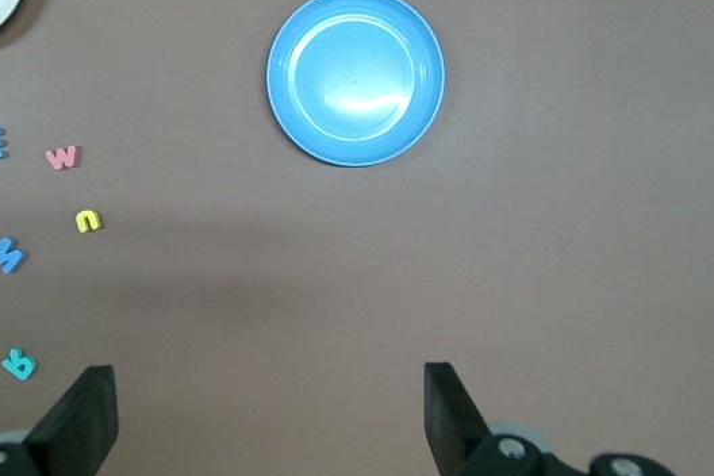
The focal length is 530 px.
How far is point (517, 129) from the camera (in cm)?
60.4
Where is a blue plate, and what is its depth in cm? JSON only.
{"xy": [354, 64], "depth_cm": 60.1}
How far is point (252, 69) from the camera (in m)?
0.607
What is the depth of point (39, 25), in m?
0.610
